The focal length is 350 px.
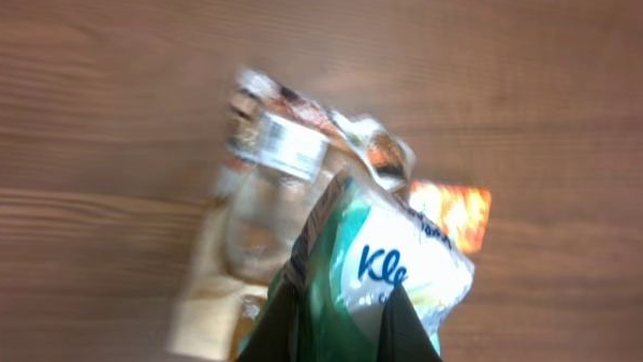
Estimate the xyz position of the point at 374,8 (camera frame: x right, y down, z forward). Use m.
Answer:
(0.046, -0.151, 0.303)

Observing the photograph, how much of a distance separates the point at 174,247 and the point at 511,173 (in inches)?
12.39

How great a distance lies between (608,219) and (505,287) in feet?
0.459

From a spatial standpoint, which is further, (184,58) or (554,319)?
(554,319)

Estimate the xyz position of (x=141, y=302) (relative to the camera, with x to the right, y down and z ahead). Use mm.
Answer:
(-143, 96, 274)

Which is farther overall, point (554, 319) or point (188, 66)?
point (554, 319)

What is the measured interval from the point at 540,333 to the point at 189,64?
420 mm

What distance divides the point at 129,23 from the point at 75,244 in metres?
0.173

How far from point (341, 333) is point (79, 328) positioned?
0.280 metres

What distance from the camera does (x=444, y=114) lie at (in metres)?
0.321

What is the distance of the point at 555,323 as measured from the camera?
1.173 feet

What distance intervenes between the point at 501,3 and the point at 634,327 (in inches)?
14.74

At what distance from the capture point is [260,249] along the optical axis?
11.44 inches

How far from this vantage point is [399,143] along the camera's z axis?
0.307 metres

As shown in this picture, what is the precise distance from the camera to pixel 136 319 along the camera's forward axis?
0.898 feet

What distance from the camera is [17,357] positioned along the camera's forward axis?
258mm

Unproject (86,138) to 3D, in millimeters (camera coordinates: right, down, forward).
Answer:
(-177, -32, 261)

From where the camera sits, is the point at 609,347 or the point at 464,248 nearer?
the point at 464,248

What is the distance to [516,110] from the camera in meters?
0.337

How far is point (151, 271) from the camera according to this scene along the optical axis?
0.901 feet

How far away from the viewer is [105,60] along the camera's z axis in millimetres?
261
